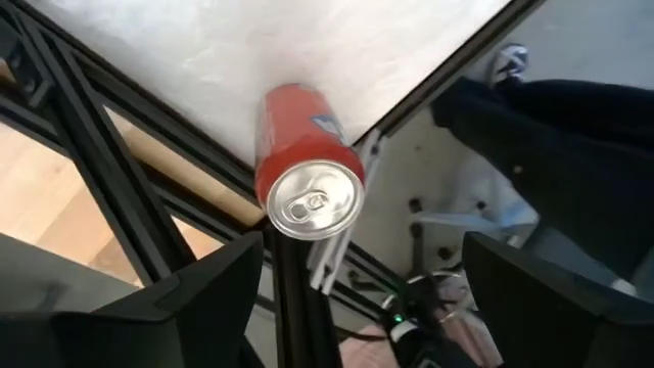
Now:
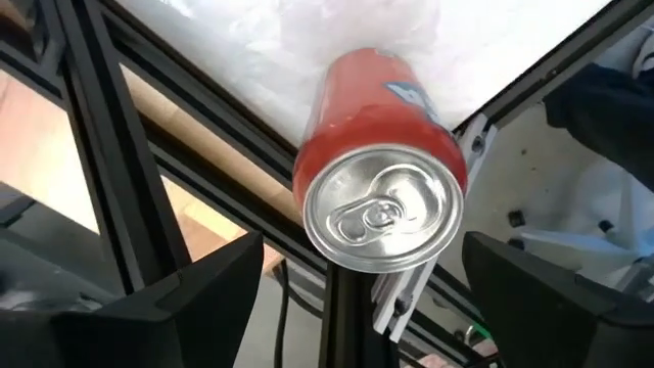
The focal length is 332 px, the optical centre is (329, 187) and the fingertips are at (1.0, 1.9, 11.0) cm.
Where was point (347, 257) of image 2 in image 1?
[296, 231]
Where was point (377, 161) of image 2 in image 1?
[311, 170]
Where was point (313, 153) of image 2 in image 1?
[270, 167]
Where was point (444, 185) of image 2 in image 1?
[351, 182]
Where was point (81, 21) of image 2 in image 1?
[57, 61]
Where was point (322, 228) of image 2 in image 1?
[279, 214]
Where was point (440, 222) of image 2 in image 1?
[350, 204]
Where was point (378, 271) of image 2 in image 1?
[315, 238]
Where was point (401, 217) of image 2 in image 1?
[327, 202]
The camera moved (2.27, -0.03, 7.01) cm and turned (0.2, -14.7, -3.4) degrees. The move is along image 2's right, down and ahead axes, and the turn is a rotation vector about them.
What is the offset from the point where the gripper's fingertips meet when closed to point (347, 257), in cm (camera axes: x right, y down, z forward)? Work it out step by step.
In image 1: (296, 231)
Lens distortion: small
With the camera's turn undone = (296, 231) rotated by (-0.2, 14.7, 3.4) degrees = (379, 233)
Disparity in x = 379 - 347 = 32 px
Pixels from centre = 379 - 329 = 50 px
Depth = (focal length · move right - pixels from centre · move ahead) / disparity = (332 · 2.27 - 50 · 7.01) / 32 = (753.64 - 350.5) / 32 = 403.14 / 32 = 12.6 cm
Right of the camera = (x - centre x) · depth / focal length = (347 - 329) · 12.6 / 332 = 0.7 cm
Down from the camera = (y - centre y) · depth / focal length = (257 - 187) · 12.6 / 332 = 2.7 cm
Offset = (right, down, depth) - fingertips = (0.7, 2.7, 12.6) - (1.0, 1.9, 11.0) = (-0.3, 0.8, 1.6) cm
Would closing now pinch that exact spot? maybe
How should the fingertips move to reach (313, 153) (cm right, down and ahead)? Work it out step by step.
In image 1: (270, 167)
Lens distortion: small
With the camera's turn undone = (270, 167) rotated by (-0.2, 14.7, 3.4) degrees = (357, 167)
Disparity in x = 357 - 313 = 44 px
Pixels from centre = 357 - 329 = 28 px
Depth = (focal length · move right - pixels from centre · move ahead) / disparity = (332 · 2.27 - 28 · 7.01) / 44 = (753.64 - 196.28) / 44 = 557.36 / 44 = 12.7 cm
Right of the camera = (x - centre x) · depth / focal length = (313 - 329) · 12.7 / 332 = -0.6 cm
Down from the camera = (y - centre y) · depth / focal length = (153 - 187) · 12.7 / 332 = -1.3 cm
Offset = (right, down, depth) - fingertips = (-0.6, -1.3, 12.7) - (1.0, 1.9, 11.0) = (-1.6, -3.2, 1.7) cm
Would closing now pinch that exact spot? no
